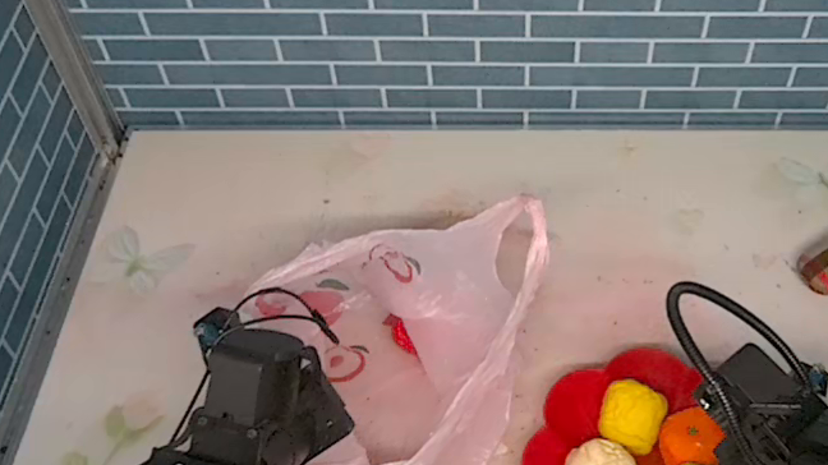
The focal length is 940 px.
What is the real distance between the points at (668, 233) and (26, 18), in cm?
79.0
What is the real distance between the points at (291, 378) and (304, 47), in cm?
59.9
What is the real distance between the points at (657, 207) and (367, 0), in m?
0.431
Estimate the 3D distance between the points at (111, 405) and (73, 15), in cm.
47.2
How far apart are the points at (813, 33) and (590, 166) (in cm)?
32.0
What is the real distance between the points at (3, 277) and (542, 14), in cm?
67.6
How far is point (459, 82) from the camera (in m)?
1.213
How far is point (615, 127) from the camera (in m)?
1.247
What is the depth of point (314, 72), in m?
1.196
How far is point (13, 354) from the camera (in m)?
1.059
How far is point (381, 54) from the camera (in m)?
1.182
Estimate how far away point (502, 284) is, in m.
0.933
